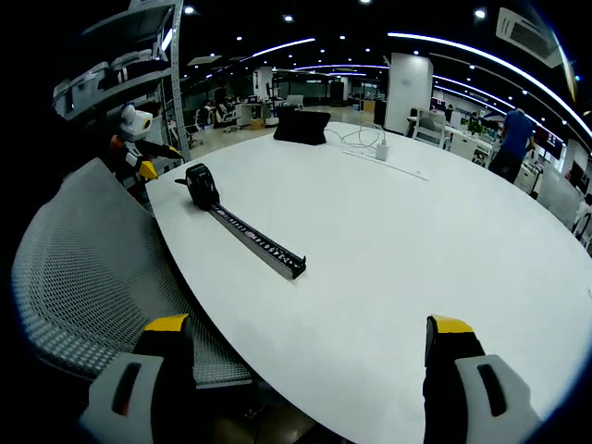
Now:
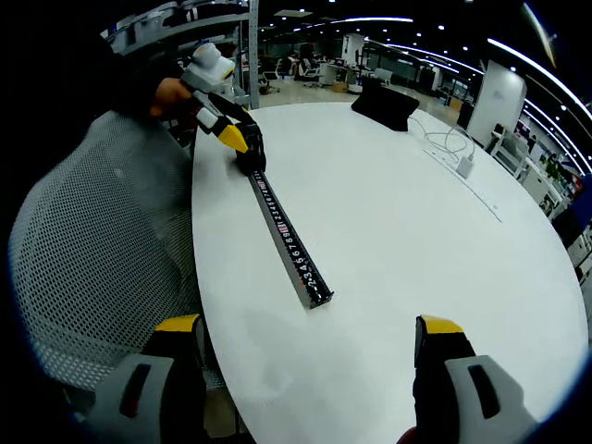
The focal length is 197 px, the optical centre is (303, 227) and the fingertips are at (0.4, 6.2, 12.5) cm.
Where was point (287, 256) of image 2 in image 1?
[261, 251]
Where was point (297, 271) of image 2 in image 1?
[272, 256]
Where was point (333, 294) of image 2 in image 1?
[305, 260]
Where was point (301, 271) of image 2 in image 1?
[275, 256]
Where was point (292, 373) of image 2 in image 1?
[294, 337]
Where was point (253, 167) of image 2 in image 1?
[210, 202]
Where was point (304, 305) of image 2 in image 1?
[288, 279]
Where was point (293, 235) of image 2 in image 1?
[260, 236]
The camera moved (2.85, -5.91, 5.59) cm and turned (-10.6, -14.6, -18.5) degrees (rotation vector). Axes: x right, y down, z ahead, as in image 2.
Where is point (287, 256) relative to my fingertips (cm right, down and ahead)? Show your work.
In image 1: (261, 251)
Lens distortion: small
Corrected for the turn = (261, 251) rotated by (10.6, 14.6, 18.5) degrees = (312, 208)
Parallax in y = 208 − 256 = -48 px
Pixels from centre = 208 − 227 = -19 px
Depth = (focal length × move down − pixels from centre × move ahead) / parallax = (197 × (-5.91) − (-19) × 5.59) / (-48) = (-1164.27 − (-106.21)) / (-48) = -1058.06 / (-48) = 22.0 cm
Right of the camera = (x − centre x) × depth / focal length = (287 − 303) × 22.0 / 197 = -1.8 cm
Down from the camera = (y − centre y) × depth / focal length = (256 − 227) × 22.0 / 197 = 3.2 cm
From the fingertips = (right, down, depth) − fingertips = (-1.8, 3.2, 22.0) − (0.4, 6.2, 12.5) = (-2.2, -3.0, 9.5) cm
Between the fingers? no
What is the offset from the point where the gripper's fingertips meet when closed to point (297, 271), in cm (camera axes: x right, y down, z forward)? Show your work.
In image 1: (272, 256)
Lens distortion: small
Corrected for the turn = (272, 256) rotated by (10.6, 14.6, 18.5) degrees = (320, 217)
Parallax in y = 217 − 271 = -54 px
Pixels from centre = 217 − 227 = -10 px
Depth = (focal length × move down − pixels from centre × move ahead) / parallax = (197 × (-5.91) − (-10) × 5.59) / (-54) = (-1164.27 − (-55.9)) / (-54) = -1108.37 / (-54) = 20.5 cm
Right of the camera = (x − centre x) × depth / focal length = (297 − 303) × 20.5 / 197 = -0.6 cm
Down from the camera = (y − centre y) × depth / focal length = (271 − 227) × 20.5 / 197 = 4.6 cm
From the fingertips = (right, down, depth) − fingertips = (-0.6, 4.6, 20.5) − (0.4, 6.2, 12.5) = (-1.0, -1.6, 8.0) cm
Between the fingers? no
